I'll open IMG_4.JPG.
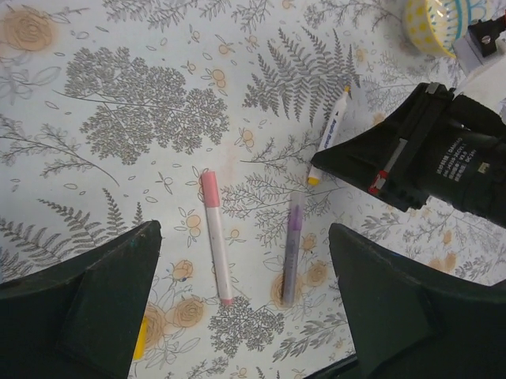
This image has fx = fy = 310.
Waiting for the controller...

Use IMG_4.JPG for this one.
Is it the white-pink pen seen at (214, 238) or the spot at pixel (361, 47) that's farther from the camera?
the spot at pixel (361, 47)
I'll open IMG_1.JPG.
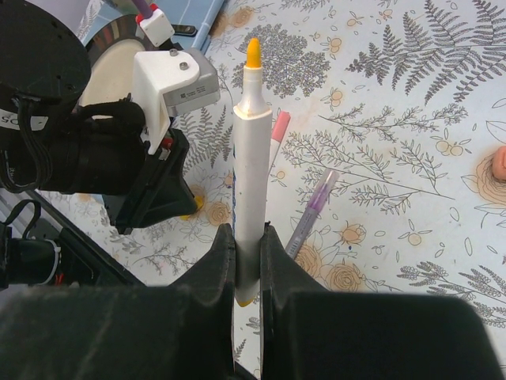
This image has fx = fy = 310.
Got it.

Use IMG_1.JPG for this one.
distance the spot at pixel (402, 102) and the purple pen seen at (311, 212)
12.3 cm
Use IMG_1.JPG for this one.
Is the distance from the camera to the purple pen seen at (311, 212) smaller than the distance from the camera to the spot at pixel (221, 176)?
yes
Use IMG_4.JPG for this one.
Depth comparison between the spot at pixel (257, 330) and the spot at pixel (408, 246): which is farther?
the spot at pixel (408, 246)
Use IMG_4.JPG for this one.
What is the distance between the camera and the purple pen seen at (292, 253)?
31.6 cm
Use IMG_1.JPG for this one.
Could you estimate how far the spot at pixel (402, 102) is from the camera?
26.7 cm
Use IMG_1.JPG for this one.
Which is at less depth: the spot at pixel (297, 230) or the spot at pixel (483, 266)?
the spot at pixel (483, 266)
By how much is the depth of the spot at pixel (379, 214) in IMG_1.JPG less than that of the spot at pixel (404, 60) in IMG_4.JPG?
13.6 cm
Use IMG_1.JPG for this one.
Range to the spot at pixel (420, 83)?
26.3 cm
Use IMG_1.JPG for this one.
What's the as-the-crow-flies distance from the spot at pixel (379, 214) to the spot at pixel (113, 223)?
22.0 cm
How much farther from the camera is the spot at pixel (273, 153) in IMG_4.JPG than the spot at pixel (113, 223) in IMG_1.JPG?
4.9 cm
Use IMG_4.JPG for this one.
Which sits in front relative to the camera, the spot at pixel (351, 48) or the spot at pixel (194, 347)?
the spot at pixel (194, 347)
